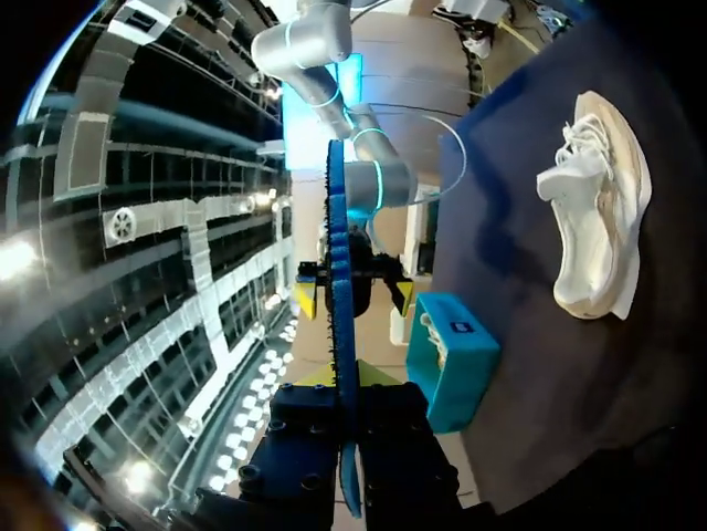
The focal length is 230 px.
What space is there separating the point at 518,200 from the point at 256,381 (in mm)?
6655

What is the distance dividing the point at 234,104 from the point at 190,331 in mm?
5817

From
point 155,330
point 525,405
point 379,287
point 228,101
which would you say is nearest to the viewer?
point 525,405

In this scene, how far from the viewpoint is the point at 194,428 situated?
3.527 m

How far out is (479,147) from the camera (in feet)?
1.789

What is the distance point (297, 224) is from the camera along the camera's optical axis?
2.467 meters

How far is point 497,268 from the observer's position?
0.485m

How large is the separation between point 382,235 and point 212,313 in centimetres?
447.0

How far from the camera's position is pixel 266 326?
22.986 ft

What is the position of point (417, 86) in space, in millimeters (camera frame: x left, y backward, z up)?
(-619, -1639, 1737)

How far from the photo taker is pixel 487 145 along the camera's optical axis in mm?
497

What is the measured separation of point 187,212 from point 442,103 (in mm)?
4887

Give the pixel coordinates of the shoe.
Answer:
(597, 211)

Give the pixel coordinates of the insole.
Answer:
(337, 333)

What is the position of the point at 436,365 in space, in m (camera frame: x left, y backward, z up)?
(-0.333, -0.817, -0.369)

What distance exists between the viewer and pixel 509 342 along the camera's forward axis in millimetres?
400

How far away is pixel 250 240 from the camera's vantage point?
6455 mm

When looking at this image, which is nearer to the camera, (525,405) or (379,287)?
(525,405)

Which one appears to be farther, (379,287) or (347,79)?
(379,287)
